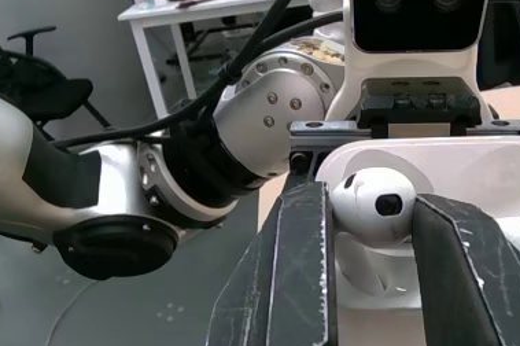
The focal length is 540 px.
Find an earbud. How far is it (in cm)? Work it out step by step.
Position in the image: (372, 202)
Edges: (372, 168), (372, 246)
Span in pixels = 246 - 168 = 78 px
Actual span ≈ 1.5 cm
Depth = focal length * actual span / span in pixels = 540 * 1.5 / 78 = 10.4 cm
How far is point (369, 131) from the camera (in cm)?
16.6
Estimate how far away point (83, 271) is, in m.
0.305
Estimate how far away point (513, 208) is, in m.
0.125
